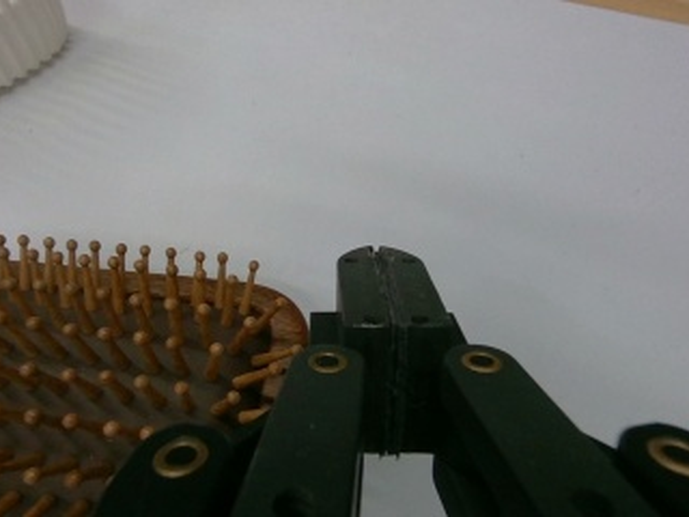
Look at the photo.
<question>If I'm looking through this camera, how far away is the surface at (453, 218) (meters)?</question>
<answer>0.175 meters</answer>
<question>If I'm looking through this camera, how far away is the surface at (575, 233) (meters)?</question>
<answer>0.172 meters</answer>
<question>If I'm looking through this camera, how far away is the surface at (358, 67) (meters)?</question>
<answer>0.225 meters</answer>
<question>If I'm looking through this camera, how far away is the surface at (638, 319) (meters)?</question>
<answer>0.153 meters</answer>
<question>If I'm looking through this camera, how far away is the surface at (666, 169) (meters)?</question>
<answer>0.190 meters</answer>
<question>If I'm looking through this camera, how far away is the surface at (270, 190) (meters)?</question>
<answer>0.181 meters</answer>
